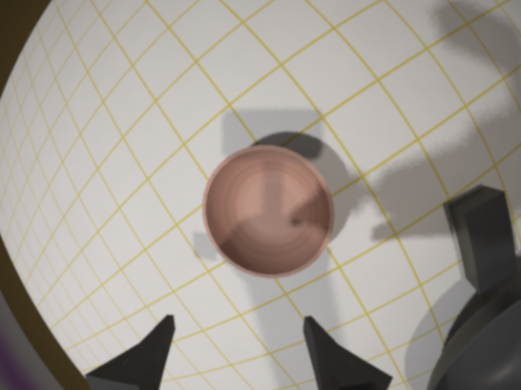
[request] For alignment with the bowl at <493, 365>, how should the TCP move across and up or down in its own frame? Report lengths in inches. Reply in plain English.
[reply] Roughly 10.3 inches right and 4.2 inches down.
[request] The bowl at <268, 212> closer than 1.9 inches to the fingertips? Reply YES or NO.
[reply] NO
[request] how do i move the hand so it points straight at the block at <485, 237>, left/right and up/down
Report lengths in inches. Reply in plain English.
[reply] Needs 6.6 inches right and 1.5 inches up to point at the block at <485, 237>.
